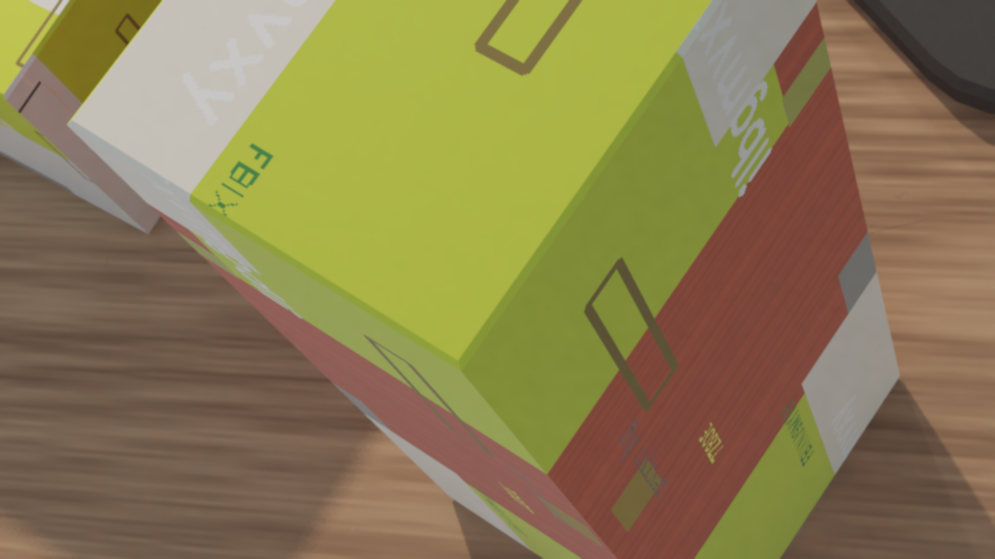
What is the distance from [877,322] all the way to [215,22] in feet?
0.534

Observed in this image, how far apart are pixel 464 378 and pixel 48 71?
0.206 meters

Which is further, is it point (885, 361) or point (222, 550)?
point (222, 550)

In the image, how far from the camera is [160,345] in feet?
1.494

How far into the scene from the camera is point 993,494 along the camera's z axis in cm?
39.3

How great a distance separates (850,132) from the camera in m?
0.430

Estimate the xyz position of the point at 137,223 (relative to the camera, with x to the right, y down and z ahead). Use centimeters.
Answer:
(-8.5, -1.3, 46.1)

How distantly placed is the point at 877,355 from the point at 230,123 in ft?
0.572

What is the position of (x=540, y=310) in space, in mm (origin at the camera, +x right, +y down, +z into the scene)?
(5, 4, 241)

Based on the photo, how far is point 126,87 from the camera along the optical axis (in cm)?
25.8

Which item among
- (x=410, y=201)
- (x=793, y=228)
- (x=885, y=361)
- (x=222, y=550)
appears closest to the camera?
(x=410, y=201)

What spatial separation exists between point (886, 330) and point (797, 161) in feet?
0.320

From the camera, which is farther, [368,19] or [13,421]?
[13,421]

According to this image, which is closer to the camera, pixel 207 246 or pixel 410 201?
pixel 410 201

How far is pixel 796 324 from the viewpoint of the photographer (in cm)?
33.0

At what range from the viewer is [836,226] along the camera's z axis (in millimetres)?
322

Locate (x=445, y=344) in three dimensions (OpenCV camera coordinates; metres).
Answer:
(-0.006, 0.008, 0.232)

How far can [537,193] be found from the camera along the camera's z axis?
0.236 meters

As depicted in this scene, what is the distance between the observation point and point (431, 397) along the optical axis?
0.903 ft

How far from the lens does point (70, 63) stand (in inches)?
16.37

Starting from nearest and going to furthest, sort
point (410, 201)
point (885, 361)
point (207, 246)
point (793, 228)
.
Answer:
point (410, 201) < point (207, 246) < point (793, 228) < point (885, 361)

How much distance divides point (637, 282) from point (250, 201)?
53 mm

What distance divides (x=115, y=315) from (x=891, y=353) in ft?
0.600
